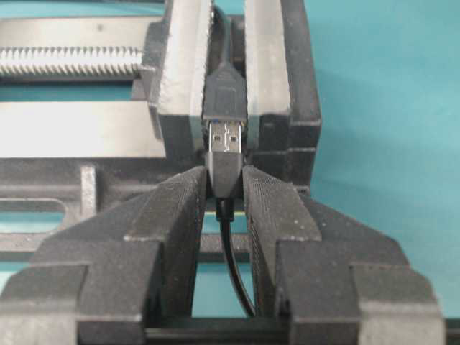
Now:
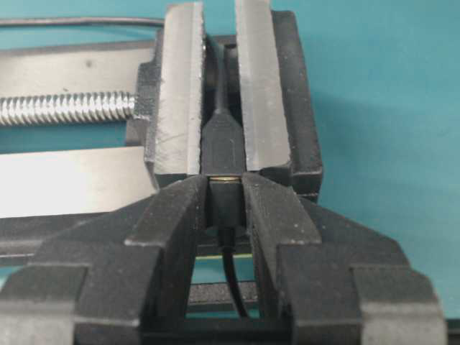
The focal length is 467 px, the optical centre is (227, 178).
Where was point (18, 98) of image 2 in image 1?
[29, 49]
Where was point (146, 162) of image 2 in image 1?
[151, 108]
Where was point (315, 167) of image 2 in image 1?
[314, 119]
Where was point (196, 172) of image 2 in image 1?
[198, 114]
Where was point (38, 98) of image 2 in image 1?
[49, 49]
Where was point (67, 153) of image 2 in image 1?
[74, 103]
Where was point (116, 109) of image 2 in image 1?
[124, 64]
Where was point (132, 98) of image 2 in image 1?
[140, 54]
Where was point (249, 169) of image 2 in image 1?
[249, 113]
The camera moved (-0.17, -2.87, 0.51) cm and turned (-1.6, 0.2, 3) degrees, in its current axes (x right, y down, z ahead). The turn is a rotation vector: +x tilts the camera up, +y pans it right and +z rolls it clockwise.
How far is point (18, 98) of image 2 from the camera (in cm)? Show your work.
Same point in image 1: (29, 49)
Lens distortion: small
Without the rotation = (29, 49) rotated by (1.6, -0.2, -3) degrees = (19, 45)
Parallax in y = 45 - 98 = -53 px
Pixels from centre = 45 - 178 = -133 px
Depth = (focal length * move down - pixels from centre * move ahead) / parallax = (467 * (-2.87) - (-133) * 0.51) / (-53) = (-1340.29 - (-67.83)) / (-53) = -1272.46 / (-53) = 24.0 cm
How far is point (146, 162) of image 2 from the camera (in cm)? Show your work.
Same point in image 1: (151, 108)
Lens distortion: small
Without the rotation = (151, 108) rotated by (1.6, -0.2, -3) degrees = (145, 99)
Parallax in y = 99 - 162 = -63 px
Pixels from centre = 99 - 178 = -79 px
Depth = (focal length * move down - pixels from centre * move ahead) / parallax = (467 * (-2.87) - (-79) * 0.51) / (-63) = (-1340.29 - (-40.29)) / (-63) = -1300 / (-63) = 20.6 cm
